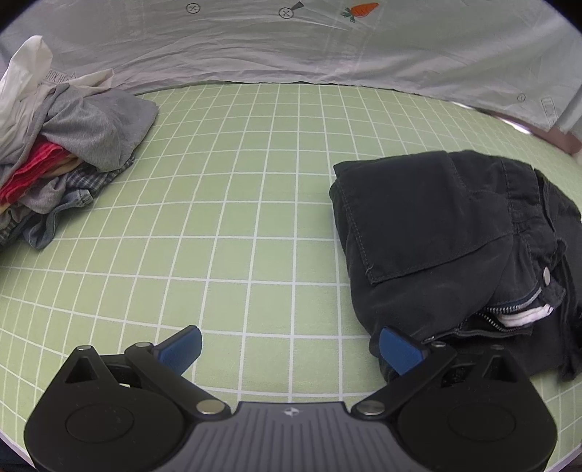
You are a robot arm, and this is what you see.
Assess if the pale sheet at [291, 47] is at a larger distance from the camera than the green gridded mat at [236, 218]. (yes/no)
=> Yes
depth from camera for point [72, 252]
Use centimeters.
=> 25.8 cm, roughly.
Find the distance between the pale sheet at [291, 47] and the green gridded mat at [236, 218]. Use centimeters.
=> They're about 42.0 cm apart.
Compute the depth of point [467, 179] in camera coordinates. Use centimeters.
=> Close to 19.8 cm.
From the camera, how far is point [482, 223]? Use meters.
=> It's about 0.174 m away.
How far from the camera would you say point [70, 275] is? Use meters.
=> Close to 0.242 m.
